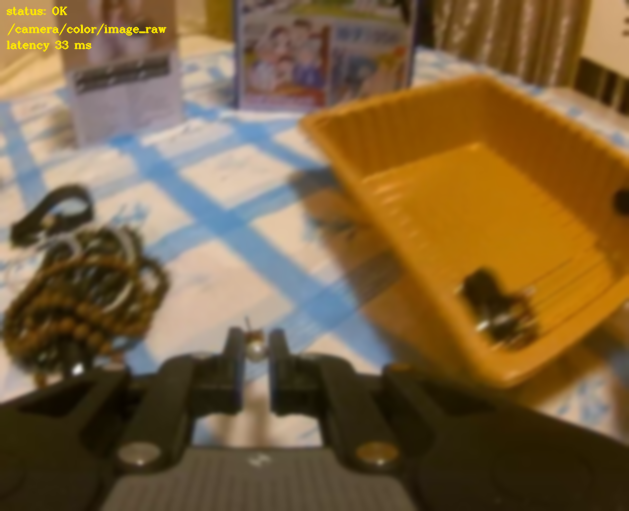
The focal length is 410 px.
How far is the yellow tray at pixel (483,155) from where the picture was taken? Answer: about 369 mm
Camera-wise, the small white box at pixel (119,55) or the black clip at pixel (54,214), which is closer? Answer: the black clip
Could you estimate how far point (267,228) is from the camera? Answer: about 301 mm
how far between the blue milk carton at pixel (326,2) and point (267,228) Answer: about 299 mm
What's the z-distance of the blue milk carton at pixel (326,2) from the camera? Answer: about 407 mm
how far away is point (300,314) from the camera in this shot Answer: about 238 mm
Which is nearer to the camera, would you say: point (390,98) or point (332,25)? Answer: point (390,98)
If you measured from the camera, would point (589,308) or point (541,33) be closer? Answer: point (589,308)
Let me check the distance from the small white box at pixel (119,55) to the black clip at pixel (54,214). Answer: about 192 mm
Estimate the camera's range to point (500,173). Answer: about 346 mm
